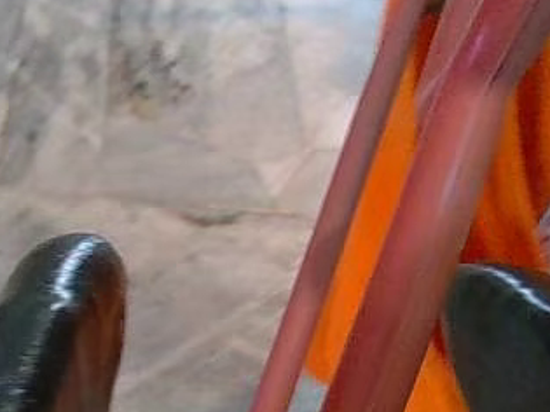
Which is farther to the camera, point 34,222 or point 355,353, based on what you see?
point 34,222

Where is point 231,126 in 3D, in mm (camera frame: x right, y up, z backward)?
(-66, 118, -1058)

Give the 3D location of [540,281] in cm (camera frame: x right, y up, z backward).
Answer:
(3.2, -0.9, -8.7)

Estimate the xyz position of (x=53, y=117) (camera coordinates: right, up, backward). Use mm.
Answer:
(-360, 142, -1129)

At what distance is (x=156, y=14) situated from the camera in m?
1.25

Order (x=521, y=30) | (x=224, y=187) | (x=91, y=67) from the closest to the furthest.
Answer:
(x=521, y=30) → (x=224, y=187) → (x=91, y=67)

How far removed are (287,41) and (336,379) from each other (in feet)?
3.59

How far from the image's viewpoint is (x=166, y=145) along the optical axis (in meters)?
1.05

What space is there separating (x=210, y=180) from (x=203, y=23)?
13.87 inches

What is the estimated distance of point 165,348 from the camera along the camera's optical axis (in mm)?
855

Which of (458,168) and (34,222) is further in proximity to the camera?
(34,222)

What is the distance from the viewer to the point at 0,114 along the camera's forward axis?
1.16m

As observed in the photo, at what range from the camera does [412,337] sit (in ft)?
0.31

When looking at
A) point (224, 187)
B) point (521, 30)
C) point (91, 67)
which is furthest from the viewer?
point (91, 67)

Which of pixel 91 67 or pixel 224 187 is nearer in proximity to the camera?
pixel 224 187

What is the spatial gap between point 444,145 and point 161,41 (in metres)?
1.16

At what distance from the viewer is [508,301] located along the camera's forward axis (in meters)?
0.09

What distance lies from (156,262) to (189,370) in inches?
6.48

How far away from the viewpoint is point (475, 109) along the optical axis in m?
0.10

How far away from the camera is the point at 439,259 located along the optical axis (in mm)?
95

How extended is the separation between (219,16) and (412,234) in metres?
1.18

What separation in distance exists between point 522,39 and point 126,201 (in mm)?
935

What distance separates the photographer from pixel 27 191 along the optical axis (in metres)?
1.04
